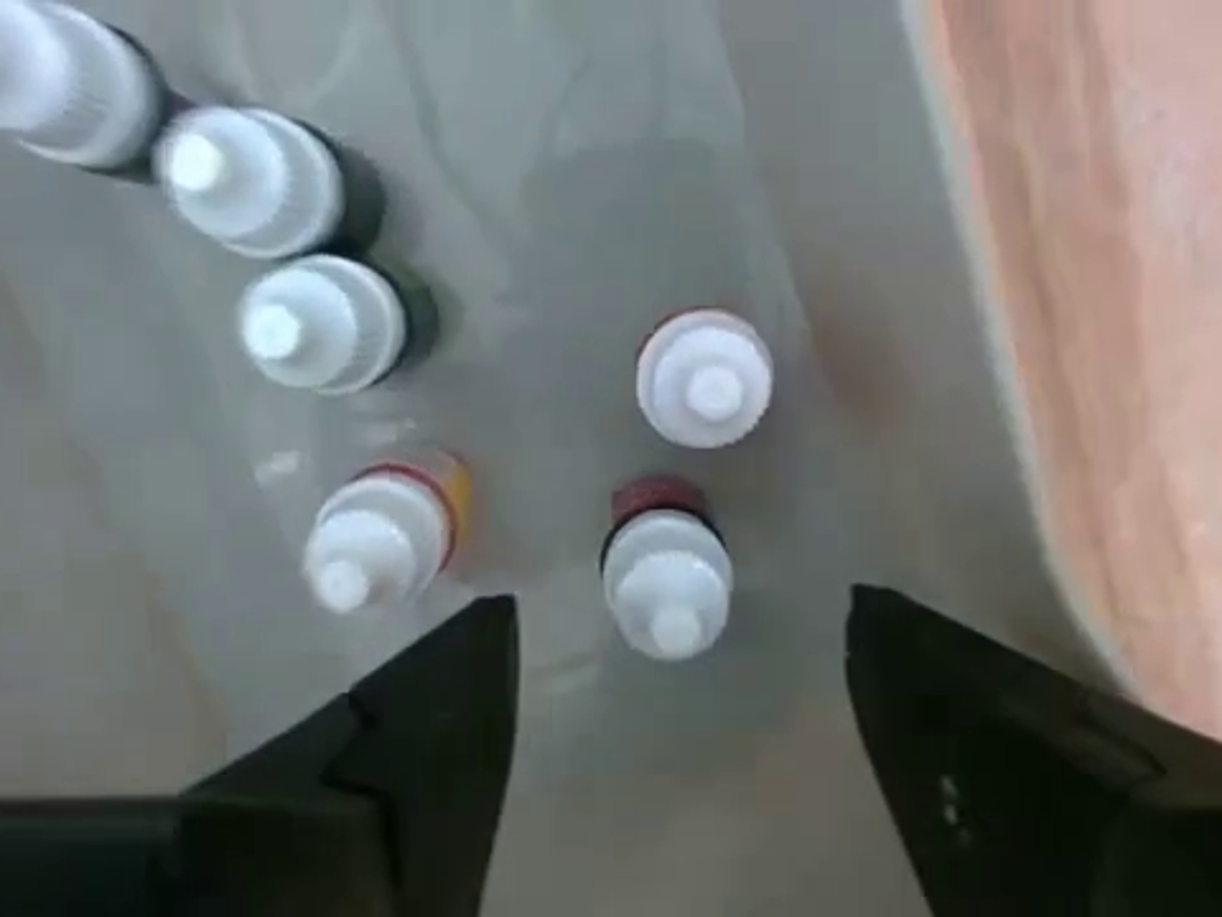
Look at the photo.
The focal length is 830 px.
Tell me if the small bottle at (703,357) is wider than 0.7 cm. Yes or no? Yes
